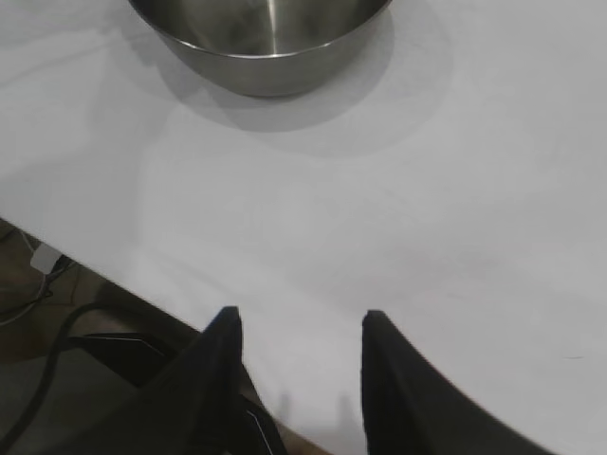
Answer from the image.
[request] Is the container seen at column 261, row 43 less than 9 inches away from where the picture was taken? Don't guess: give None if it isn't shown.
[reply] no
